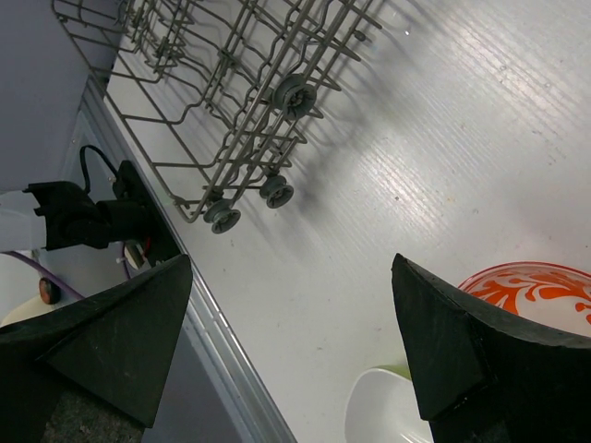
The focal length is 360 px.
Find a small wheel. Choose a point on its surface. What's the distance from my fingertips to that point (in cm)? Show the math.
Where the fingertips would meet: pixel (289, 264), depth ≈ 14.9 cm
Small wheel: pixel (275, 191), depth ≈ 33.1 cm
Ahead = object depth - fingertip depth = 33.1 - 14.9 = 18.2 cm
Right of the fingertips ≈ -2.0 cm
Down from the fingertips ≈ -4.4 cm
Distance = sqrt(ahead^2 + right^2 + down^2) = sqrt(18.2^2 + (-2.0)^2 + (-4.4)^2) = 18.8 cm
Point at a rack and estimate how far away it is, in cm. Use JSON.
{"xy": [243, 71], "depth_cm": 40.5}
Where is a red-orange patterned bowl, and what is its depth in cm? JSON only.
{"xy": [548, 294], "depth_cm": 23.2}
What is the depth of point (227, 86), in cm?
42.4
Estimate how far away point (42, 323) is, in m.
0.079
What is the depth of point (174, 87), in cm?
49.0
